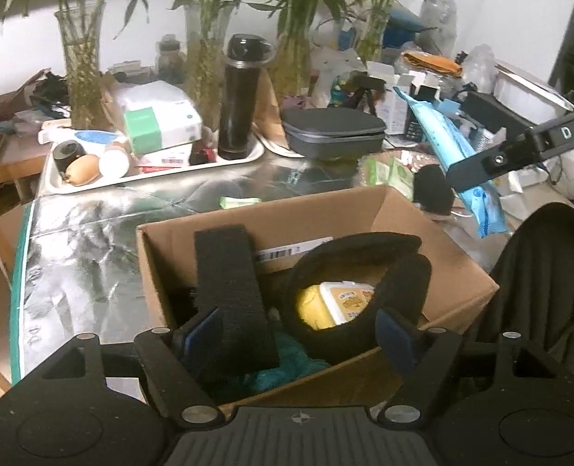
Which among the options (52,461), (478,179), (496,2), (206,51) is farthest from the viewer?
(496,2)

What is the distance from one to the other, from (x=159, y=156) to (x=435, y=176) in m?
0.529

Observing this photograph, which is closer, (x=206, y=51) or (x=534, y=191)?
(x=206, y=51)

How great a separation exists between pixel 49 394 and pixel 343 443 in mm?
64

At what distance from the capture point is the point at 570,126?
126mm

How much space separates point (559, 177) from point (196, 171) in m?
1.031

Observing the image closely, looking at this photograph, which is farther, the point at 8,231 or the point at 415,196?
the point at 8,231

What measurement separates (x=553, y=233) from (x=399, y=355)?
11.60 inches

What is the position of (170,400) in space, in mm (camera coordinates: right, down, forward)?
(-25, 36, 65)

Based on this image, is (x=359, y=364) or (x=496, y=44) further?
(x=496, y=44)

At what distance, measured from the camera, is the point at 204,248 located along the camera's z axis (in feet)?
0.868

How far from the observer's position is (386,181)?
2.077 feet

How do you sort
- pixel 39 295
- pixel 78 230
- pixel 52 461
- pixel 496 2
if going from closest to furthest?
pixel 52 461 < pixel 39 295 < pixel 78 230 < pixel 496 2

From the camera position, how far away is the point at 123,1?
0.850 meters

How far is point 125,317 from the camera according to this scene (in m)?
0.372

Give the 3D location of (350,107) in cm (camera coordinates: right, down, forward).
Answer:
(16.2, -32.6, 83.6)

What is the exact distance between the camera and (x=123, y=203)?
52.3 centimetres

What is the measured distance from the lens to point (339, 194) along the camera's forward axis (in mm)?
333

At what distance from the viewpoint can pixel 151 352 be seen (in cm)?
8.6

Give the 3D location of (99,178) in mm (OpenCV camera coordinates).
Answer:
(-332, -95, 536)

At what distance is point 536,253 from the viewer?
0.286 m

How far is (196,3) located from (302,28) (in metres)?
0.267

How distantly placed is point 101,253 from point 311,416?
0.463 meters
